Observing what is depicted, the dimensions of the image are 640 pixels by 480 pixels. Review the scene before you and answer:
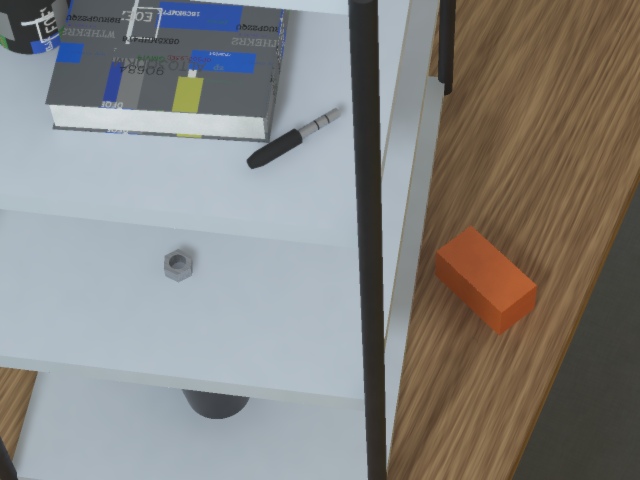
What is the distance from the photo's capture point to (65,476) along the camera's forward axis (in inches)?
52.04

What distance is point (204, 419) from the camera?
1.345 metres

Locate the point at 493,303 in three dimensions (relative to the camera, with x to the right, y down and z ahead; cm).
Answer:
(14.5, 5.3, 136.9)

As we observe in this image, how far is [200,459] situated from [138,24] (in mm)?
444

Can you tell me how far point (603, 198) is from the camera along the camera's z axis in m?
1.469

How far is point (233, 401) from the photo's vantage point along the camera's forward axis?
1320 millimetres

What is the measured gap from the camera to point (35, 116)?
3.289 feet

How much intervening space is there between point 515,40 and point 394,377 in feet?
1.290

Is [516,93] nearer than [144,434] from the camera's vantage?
No

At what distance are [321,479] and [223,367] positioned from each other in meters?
0.214

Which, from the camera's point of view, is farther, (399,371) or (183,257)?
(399,371)

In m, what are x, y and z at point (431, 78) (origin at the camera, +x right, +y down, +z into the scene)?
(0.104, -0.150, 1.531)

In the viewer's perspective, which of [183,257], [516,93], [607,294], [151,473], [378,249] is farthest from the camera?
[607,294]

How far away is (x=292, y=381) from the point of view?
1128 mm

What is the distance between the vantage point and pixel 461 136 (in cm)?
151.4

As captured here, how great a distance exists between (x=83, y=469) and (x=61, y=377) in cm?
8.8

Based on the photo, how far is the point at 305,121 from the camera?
0.992 metres

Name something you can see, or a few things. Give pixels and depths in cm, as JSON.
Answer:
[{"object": "plug", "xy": [290, 140], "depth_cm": 97.3}]
